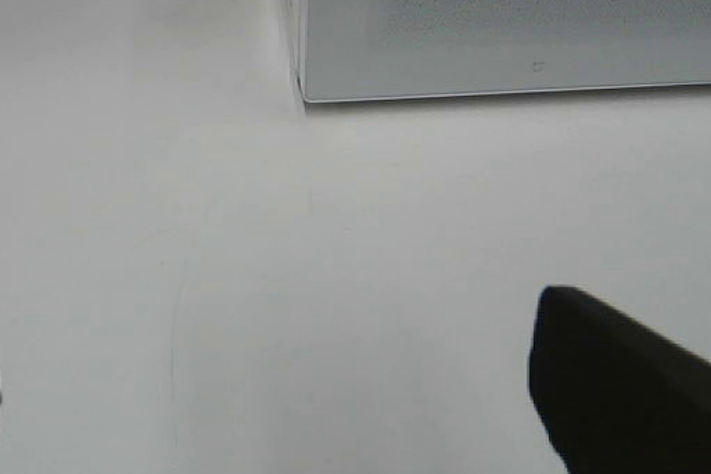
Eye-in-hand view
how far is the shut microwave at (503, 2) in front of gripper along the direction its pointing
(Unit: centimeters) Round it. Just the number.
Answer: 39
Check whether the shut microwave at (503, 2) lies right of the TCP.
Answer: Yes
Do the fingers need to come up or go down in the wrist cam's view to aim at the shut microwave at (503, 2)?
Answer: up
